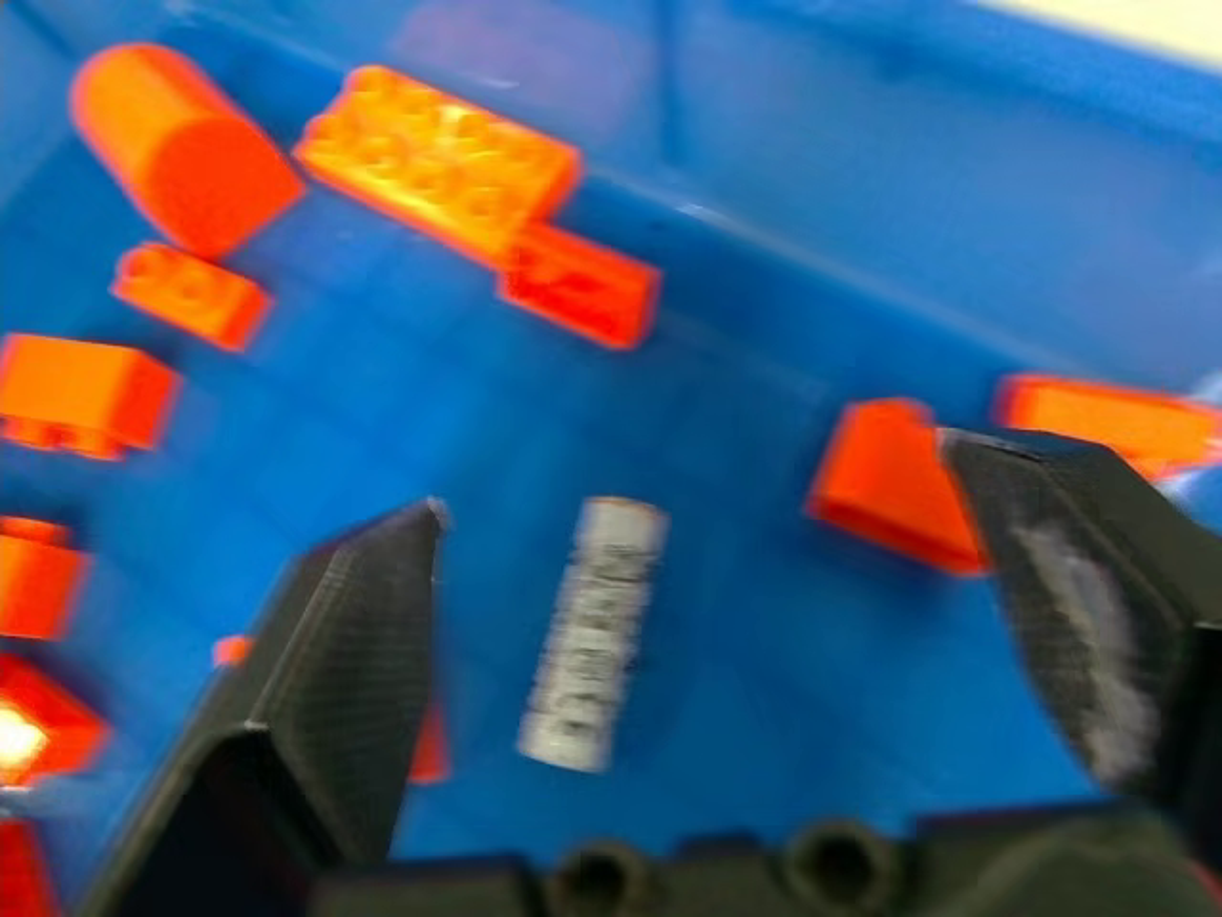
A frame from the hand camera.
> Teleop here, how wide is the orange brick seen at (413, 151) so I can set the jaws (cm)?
~2.9 cm.
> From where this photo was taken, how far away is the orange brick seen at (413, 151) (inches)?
~6.7 in.
